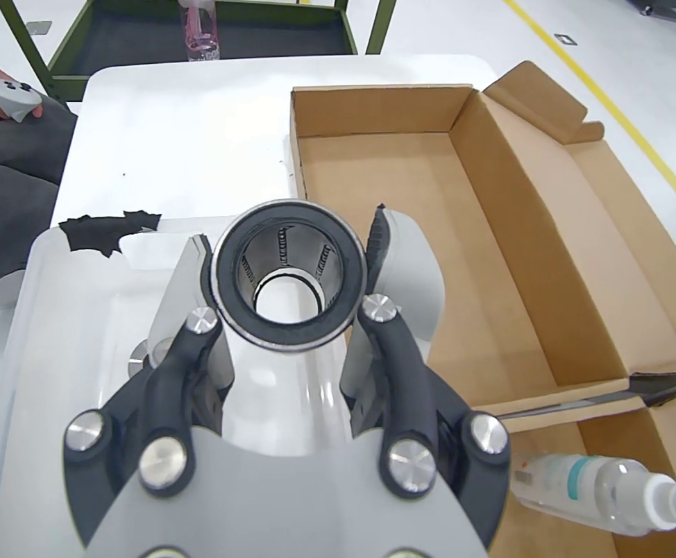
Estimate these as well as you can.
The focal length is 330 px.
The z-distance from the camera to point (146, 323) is 282 mm.
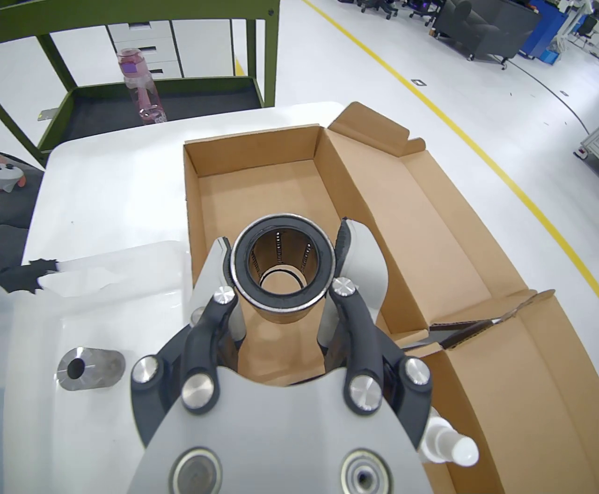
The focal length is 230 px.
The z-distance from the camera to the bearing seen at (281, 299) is 101 mm.
